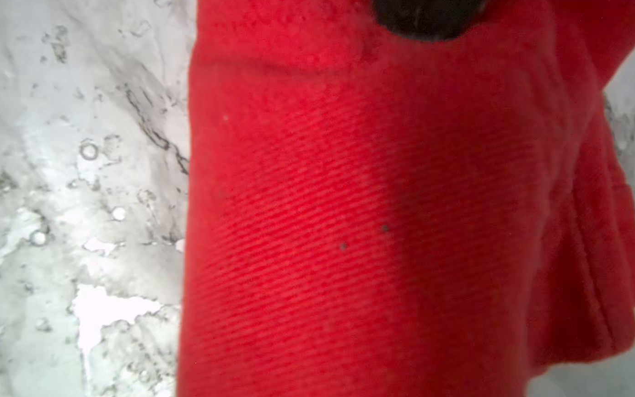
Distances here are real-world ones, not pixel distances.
Operator: So how far is the spot at [64, 380] from the spot at [162, 274]?
Robot: approx. 44 millimeters
Operator: what depth is the spot at [167, 367] at
Robot: approx. 112 millimeters
Operator: What distance is there between the spot at [144, 104] and the spot at [167, 367]?
Robot: approx. 86 millimeters
Operator: what is distance of the spot at [118, 47] to the camera
Robot: approx. 112 millimeters
Operator: is the spot at [2, 127] closer than 51 millimeters to the camera
Robot: no
Operator: The spot at [64, 380] is how far from the camera?
Robot: approx. 109 millimeters
